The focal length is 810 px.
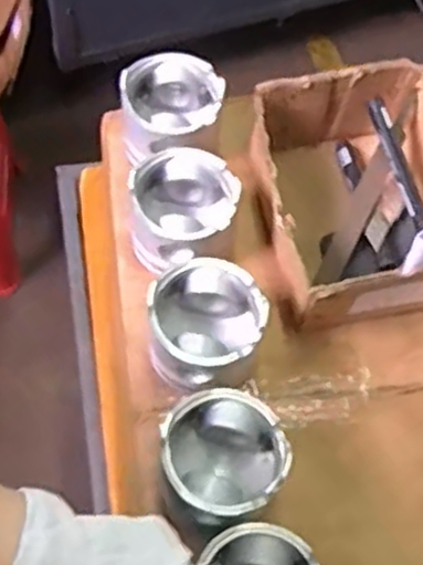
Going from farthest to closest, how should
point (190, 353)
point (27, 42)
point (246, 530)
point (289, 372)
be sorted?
point (27, 42), point (289, 372), point (190, 353), point (246, 530)

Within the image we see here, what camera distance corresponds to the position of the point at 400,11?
1.744 meters

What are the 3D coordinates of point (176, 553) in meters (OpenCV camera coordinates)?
(-0.019, 0.140, 0.417)

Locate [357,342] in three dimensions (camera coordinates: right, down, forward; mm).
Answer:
(127, 52, 720)

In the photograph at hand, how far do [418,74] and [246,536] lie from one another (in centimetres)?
43.8

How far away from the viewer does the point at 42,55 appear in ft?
5.474

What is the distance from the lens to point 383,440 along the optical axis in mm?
668

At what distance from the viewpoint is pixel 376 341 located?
0.721m

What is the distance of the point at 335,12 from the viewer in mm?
1741

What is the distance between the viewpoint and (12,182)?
1.791 m

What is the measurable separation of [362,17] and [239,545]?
4.693 feet

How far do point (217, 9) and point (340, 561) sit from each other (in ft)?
4.217

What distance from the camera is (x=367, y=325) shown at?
726mm

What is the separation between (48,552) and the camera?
1.222ft

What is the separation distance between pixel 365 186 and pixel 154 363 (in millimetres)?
256

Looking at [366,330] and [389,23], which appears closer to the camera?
[366,330]

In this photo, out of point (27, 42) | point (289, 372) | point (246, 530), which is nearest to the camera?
point (246, 530)

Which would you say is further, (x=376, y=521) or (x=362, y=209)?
(x=362, y=209)

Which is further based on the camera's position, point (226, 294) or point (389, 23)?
point (389, 23)

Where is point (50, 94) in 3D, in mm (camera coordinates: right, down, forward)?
(-348, -405, 1713)

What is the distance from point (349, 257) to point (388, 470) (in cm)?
18.7

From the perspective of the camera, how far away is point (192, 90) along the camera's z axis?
0.772m

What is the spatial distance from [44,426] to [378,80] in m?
1.284
